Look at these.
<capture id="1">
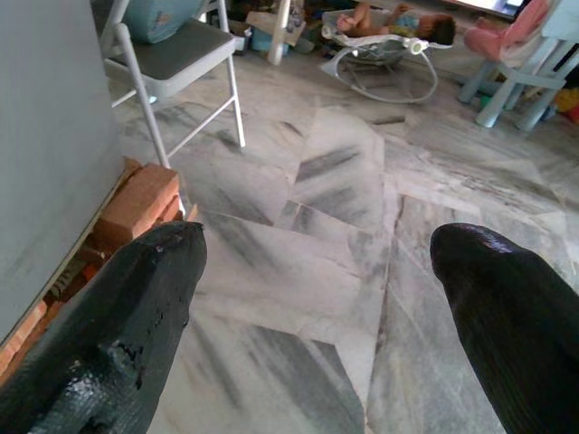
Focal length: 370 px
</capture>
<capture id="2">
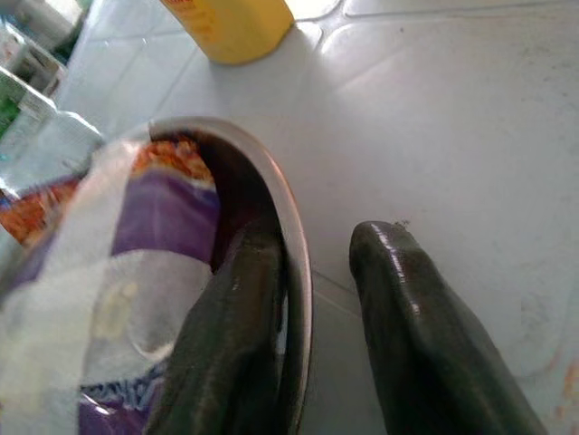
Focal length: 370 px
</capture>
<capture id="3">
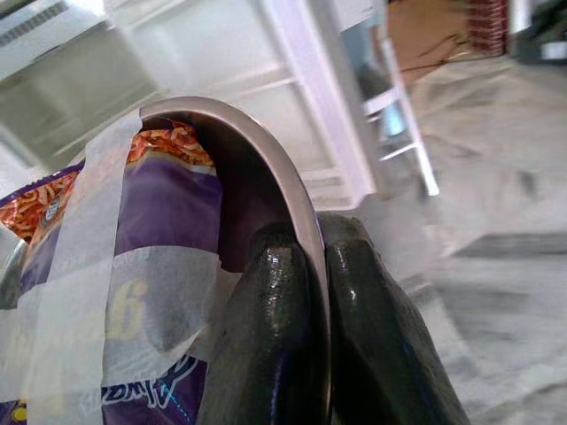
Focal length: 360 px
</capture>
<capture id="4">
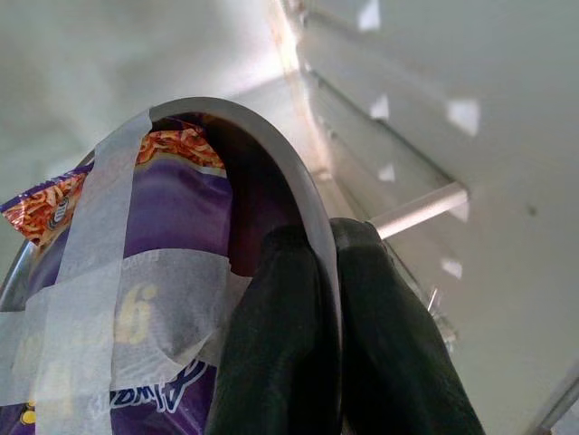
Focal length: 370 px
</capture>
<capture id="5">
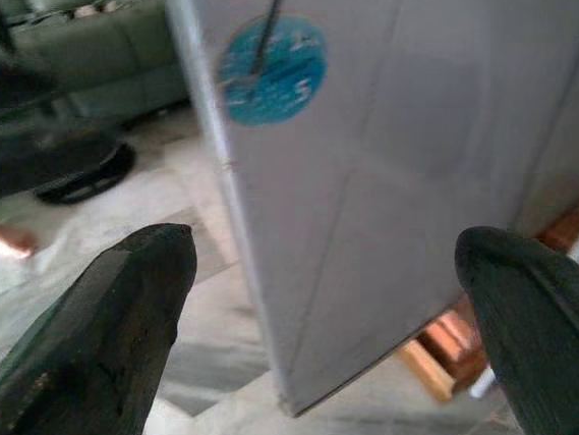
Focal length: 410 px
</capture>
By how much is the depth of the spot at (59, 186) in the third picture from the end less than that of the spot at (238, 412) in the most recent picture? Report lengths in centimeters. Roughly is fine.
69cm

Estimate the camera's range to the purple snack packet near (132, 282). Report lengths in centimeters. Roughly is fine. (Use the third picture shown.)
approximately 9cm

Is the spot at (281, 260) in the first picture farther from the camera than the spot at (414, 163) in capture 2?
yes

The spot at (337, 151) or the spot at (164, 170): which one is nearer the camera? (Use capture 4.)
the spot at (164, 170)

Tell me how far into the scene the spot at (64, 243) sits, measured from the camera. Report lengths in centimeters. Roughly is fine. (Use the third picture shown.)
approximately 12cm

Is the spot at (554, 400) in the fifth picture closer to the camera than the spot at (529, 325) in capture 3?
yes

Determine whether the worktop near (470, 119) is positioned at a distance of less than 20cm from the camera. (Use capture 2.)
yes

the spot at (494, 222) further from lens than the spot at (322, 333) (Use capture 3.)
yes

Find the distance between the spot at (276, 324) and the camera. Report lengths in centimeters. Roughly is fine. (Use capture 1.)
approximately 88cm

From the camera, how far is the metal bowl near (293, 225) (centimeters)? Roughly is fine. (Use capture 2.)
approximately 9cm

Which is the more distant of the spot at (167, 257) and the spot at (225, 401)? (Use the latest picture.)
the spot at (225, 401)

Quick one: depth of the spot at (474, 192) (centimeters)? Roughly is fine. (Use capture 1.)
approximately 142cm

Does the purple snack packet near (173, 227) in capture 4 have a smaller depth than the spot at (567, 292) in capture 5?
no

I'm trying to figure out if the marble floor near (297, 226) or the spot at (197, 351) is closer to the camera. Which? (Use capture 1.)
the spot at (197, 351)

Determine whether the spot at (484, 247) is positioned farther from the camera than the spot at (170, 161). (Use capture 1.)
no

